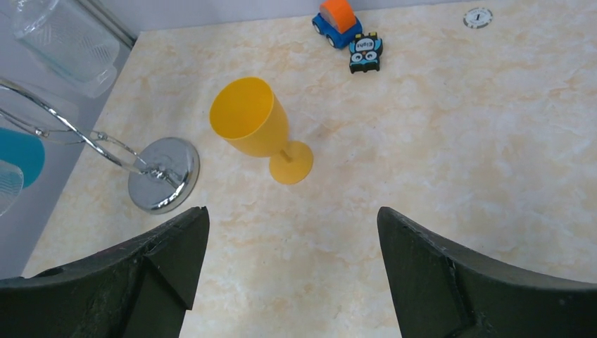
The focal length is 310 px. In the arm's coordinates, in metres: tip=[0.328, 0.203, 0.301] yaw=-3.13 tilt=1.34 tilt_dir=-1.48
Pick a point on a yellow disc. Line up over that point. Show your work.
Yellow disc: pixel (288, 172)
Where the gripper would land: (366, 280)
Error right in the image: about -0.103 m
Error up in the image: about 0.165 m
Image right, in the arm's axes = (cos(yaw), sin(yaw)) = (cos(-3.13), sin(-3.13)) = (-1.000, -0.012)
Image up, in the arm's axes = (-sin(yaw), cos(yaw)) = (0.012, -1.000)
Move = error right * image right + error up * image up = -0.103 * (-1.000, -0.012) + 0.165 * (0.012, -1.000) = (0.105, -0.164) m
Goal = tip + move = (0.328, 0.203) + (0.105, -0.164) = (0.433, 0.039) m
Length of the move = sqrt(0.105^2 + (-0.164)^2) = 0.195 m
Lined up already (within 0.02 m)? 0.195 >= 0.02, so no
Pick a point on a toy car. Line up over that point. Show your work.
Toy car: pixel (365, 48)
Where the gripper would land: (366, 280)
Error right in the image: about 0.039 m
Error up in the image: about 0.358 m
Image right, in the arm's axes = (cos(yaw), sin(yaw)) = (cos(-3.13), sin(-3.13)) = (-1.000, -0.012)
Image up, in the arm's axes = (-sin(yaw), cos(yaw)) = (0.012, -1.000)
Move = error right * image right + error up * image up = 0.039 * (-1.000, -0.012) + 0.358 * (0.012, -1.000) = (-0.035, -0.358) m
Goal = tip + move = (0.328, 0.203) + (-0.035, -0.358) = (0.293, -0.155) m
Length of the move = sqrt((-0.035)^2 + (-0.358)^2) = 0.360 m
Lined up already (within 0.02 m)? 0.360 >= 0.02, so no
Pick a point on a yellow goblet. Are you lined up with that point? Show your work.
Yellow goblet: pixel (247, 114)
Where the gripper would land: (366, 280)
Error right in the image: about -0.116 m
Error up in the image: about 0.193 m
Image right, in the arm's axes = (cos(yaw), sin(yaw)) = (cos(-3.13), sin(-3.13)) = (-1.000, -0.012)
Image up, in the arm's axes = (-sin(yaw), cos(yaw)) = (0.012, -1.000)
Move = error right * image right + error up * image up = -0.116 * (-1.000, -0.012) + 0.193 * (0.012, -1.000) = (0.118, -0.192) m
Goal = tip + move = (0.328, 0.203) + (0.118, -0.192) = (0.446, 0.011) m
Length of the move = sqrt(0.118^2 + (-0.192)^2) = 0.225 m
Lined up (within 0.02 m)? 0.225 >= 0.02, so no
